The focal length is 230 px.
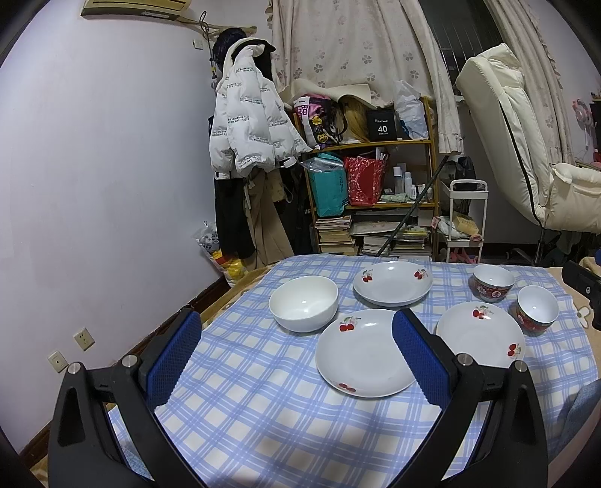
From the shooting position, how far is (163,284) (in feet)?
3.574

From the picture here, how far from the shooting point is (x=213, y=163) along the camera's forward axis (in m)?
0.973

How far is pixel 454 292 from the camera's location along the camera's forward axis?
0.429 metres

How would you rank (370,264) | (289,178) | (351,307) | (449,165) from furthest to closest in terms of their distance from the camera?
1. (289,178)
2. (449,165)
3. (370,264)
4. (351,307)

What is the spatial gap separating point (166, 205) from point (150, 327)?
66.4 cm

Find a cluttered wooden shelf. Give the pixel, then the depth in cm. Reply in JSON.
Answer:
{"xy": [376, 188], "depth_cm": 112.2}

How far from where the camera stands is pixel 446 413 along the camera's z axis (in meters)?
0.042

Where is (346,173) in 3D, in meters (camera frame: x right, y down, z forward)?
(0.250, -0.363, 1.137)

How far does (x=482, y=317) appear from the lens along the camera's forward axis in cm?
33.2

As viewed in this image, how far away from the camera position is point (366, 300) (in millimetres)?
483

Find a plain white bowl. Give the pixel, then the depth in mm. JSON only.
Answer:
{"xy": [304, 302], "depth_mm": 493}

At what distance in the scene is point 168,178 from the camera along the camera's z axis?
1084 mm

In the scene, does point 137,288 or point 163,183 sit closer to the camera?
point 137,288

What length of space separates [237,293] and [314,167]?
0.730 metres

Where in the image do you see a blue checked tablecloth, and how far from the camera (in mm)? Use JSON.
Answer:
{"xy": [244, 379], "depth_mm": 340}

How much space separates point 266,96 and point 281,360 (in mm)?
1118

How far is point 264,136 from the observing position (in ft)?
3.047

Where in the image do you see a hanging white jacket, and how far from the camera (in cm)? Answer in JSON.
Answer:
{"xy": [248, 128], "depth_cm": 86.3}

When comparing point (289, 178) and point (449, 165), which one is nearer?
point (449, 165)

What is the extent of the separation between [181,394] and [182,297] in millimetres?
994

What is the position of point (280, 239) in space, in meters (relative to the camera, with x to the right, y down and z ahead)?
(-0.095, -0.027, 1.303)
